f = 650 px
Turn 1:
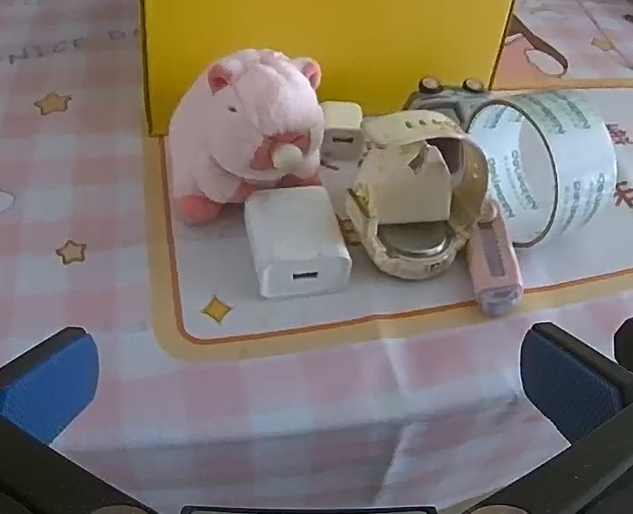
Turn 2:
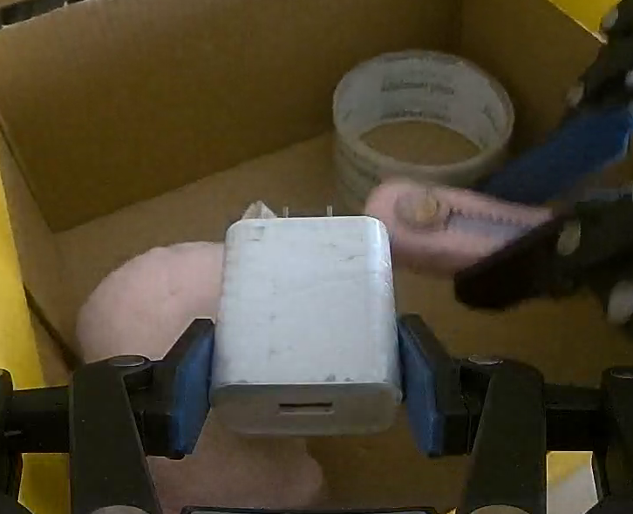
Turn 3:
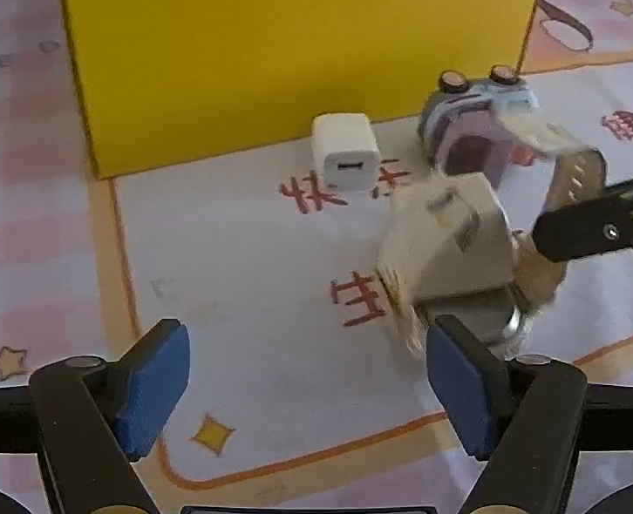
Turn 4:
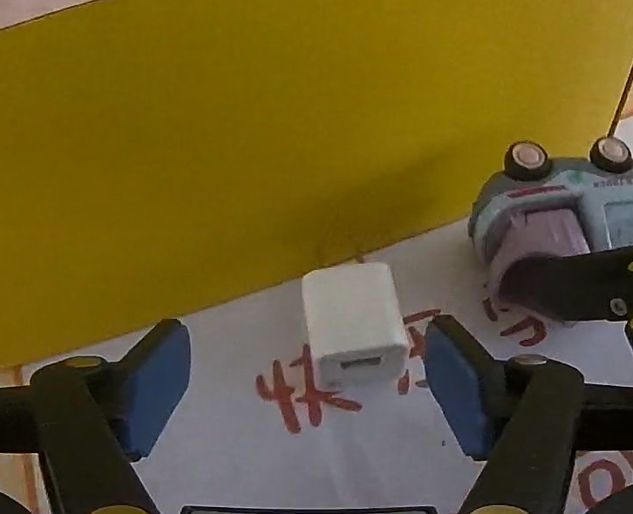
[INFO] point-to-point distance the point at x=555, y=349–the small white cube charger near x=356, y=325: 68 mm.
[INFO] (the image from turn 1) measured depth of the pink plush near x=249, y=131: 283 mm.
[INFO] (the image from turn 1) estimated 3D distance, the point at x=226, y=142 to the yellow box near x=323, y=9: 122 mm.
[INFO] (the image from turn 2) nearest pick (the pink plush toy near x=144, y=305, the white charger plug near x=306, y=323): The white charger plug.
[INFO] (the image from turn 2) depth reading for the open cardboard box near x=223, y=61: 270 mm.
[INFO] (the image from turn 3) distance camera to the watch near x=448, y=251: 206 mm.
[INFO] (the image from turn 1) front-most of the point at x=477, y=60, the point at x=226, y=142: The point at x=226, y=142.
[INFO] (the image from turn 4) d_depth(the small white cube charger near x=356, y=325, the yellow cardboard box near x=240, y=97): 33 mm.
